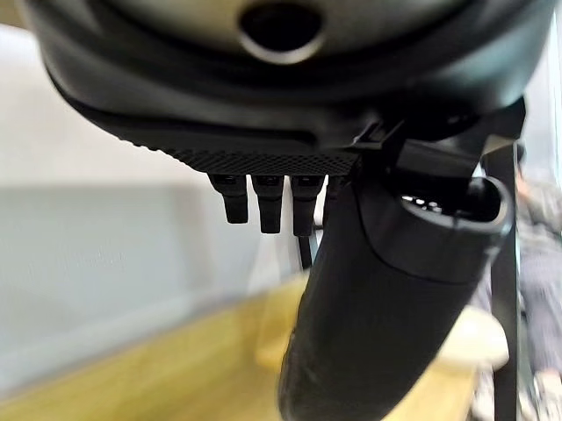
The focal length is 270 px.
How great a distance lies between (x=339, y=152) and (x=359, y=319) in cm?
4.4

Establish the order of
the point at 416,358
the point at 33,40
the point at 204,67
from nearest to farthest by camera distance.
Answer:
the point at 204,67
the point at 416,358
the point at 33,40

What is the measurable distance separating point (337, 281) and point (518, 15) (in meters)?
0.060

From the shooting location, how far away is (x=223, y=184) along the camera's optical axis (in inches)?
4.93

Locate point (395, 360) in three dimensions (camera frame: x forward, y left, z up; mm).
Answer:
(75, -29, -39)

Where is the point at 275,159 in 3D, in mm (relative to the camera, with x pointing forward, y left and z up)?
(71, 5, 16)

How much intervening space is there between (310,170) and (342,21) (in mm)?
42

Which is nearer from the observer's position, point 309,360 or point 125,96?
point 125,96

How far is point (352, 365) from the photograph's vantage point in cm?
7.9

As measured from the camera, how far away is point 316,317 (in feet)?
0.259

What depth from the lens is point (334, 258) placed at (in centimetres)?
6.9

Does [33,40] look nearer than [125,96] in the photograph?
No

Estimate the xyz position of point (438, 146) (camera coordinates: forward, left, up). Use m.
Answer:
(0.052, -0.028, 0.014)

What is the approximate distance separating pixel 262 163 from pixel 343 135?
29mm

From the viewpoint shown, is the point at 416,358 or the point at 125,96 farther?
the point at 416,358

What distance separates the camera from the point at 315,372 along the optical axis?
0.283 feet

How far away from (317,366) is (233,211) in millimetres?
106

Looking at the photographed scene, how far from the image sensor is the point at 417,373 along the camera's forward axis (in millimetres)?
77

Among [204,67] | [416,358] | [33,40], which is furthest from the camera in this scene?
[33,40]

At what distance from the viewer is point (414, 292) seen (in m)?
0.062

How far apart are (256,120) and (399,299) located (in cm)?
5.2

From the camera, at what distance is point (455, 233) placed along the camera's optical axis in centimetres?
5.5

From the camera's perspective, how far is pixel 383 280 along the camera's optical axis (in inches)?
2.47
